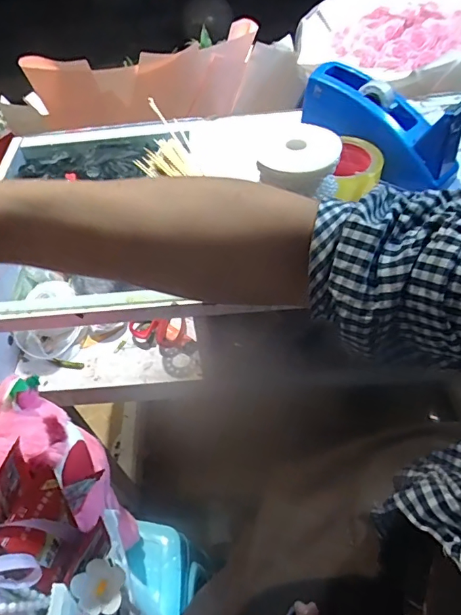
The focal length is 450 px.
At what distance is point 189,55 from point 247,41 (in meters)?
0.239

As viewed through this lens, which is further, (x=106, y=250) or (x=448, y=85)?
(x=448, y=85)

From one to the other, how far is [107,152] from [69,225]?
0.535 meters

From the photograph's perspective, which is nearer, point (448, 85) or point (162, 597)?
point (162, 597)

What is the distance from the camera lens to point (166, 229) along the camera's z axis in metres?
0.247

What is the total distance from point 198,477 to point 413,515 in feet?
3.203

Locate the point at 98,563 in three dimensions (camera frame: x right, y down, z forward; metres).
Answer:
(-0.099, 0.193, 0.326)

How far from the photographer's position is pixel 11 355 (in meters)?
0.642

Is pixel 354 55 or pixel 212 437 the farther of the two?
pixel 212 437

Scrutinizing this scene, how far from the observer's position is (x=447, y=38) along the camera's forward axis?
0.960 m

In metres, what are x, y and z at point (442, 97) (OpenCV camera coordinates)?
(0.345, -0.341, 0.754)

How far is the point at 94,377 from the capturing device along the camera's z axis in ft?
2.082

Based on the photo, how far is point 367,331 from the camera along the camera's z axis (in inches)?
10.06

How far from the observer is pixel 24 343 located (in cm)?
64.4

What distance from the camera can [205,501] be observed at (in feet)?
3.611

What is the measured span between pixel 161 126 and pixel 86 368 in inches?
16.45

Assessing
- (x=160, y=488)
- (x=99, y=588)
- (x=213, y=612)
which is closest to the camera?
(x=99, y=588)

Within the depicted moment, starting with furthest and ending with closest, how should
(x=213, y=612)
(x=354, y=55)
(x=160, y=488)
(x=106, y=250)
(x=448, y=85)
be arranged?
1. (x=160, y=488)
2. (x=354, y=55)
3. (x=448, y=85)
4. (x=213, y=612)
5. (x=106, y=250)

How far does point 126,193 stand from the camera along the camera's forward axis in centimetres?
24.5

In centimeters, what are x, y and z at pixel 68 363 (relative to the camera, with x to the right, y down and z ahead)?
(-23.9, 8.2, 64.7)

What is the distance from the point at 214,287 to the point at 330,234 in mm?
77

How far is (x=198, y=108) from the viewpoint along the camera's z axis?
0.945 metres

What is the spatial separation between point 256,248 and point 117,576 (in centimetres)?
26.4
